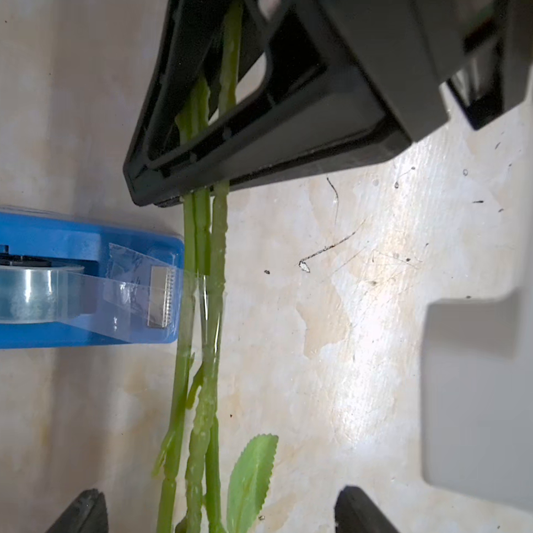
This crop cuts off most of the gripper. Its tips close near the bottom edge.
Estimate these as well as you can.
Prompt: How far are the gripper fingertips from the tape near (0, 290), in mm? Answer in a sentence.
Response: The separation between the fingertips and the tape near (0, 290) measures 108 mm.

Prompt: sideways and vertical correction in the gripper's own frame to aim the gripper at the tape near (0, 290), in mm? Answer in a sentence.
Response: In the tool frame, pointing the fingers straight at the tape near (0, 290) calls for a shift of 81 mm to the left and 29 mm up.

